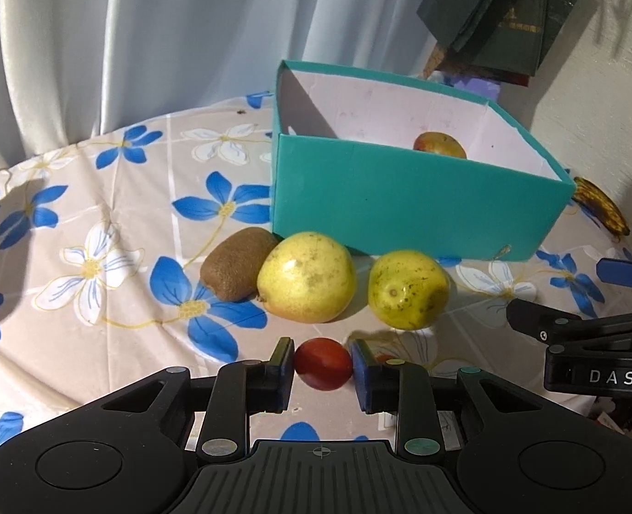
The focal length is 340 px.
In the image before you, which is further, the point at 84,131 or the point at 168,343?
the point at 84,131

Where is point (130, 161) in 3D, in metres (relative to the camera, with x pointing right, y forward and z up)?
(-0.226, 0.365, 0.117)

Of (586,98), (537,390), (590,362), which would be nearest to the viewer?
(590,362)

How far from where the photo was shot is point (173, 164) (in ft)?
1.205

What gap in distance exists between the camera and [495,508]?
3.9 cm

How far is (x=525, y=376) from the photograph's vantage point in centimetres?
23.8

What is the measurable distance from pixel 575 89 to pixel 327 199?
64.3 centimetres

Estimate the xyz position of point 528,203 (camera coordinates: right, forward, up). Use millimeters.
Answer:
(194, 270, 50)

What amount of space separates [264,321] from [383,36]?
60.9 cm

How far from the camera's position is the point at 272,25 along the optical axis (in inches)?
18.15

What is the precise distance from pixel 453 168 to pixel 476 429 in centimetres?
21.2

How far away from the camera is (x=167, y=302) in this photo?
246 millimetres

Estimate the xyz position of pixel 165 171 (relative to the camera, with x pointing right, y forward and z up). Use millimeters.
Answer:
(-171, 356, 97)

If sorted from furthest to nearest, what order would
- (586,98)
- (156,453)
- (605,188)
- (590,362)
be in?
(605,188), (586,98), (590,362), (156,453)

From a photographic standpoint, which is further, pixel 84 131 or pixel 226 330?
pixel 84 131

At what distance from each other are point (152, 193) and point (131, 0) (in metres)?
0.261

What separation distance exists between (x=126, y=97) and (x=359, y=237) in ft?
1.260

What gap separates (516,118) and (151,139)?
2.376 ft

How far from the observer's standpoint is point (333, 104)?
402 mm

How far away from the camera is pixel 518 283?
31.2 centimetres

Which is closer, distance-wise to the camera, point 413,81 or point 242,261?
point 242,261

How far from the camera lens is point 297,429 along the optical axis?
0.643 feet

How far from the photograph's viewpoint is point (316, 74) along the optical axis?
0.370 meters
